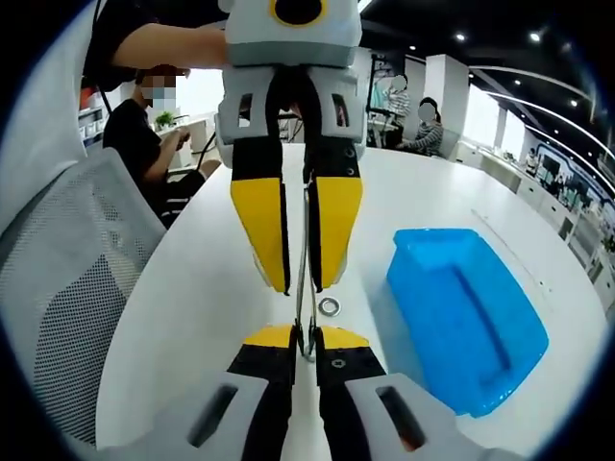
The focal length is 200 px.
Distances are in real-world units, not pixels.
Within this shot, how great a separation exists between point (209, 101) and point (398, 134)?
396.0cm

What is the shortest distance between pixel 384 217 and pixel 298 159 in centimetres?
30.5

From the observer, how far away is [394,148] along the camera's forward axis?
6.622ft

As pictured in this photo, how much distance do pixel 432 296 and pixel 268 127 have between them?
0.143 meters

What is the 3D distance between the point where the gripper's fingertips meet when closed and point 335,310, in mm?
43

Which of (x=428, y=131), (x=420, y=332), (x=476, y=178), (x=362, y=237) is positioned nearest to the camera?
(x=420, y=332)

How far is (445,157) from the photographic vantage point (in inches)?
69.96

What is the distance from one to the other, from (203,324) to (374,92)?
6.631ft

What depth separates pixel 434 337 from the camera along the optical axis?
10.8 cm

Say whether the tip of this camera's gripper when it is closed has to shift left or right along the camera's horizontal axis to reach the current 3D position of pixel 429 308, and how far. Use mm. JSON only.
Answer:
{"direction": "right", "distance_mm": 82}

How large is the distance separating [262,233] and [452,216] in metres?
0.366

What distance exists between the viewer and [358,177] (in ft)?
0.276

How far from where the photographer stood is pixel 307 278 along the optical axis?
0.192 meters

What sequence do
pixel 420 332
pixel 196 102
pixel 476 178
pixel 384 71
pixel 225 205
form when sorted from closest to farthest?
1. pixel 420 332
2. pixel 225 205
3. pixel 476 178
4. pixel 384 71
5. pixel 196 102

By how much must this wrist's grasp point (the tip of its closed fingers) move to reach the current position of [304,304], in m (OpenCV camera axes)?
(-0.008, -0.001, 0.042)

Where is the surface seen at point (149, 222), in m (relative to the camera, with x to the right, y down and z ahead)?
(-0.221, -0.017, 0.219)

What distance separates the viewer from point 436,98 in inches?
107.23

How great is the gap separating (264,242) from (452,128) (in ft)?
15.128

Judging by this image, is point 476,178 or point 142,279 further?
point 476,178

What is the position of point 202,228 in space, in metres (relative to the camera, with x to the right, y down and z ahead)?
(-0.145, -0.009, 0.251)

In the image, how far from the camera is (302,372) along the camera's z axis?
119mm

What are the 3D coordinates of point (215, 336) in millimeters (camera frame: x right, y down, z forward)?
(-74, 81, 135)

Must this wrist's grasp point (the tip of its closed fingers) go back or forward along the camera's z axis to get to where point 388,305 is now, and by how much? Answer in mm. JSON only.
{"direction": "forward", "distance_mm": 41}

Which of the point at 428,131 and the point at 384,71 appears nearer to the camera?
the point at 384,71

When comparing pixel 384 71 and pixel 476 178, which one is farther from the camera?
pixel 384 71

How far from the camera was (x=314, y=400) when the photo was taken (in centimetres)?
10.1

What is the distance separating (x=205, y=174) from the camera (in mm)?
806
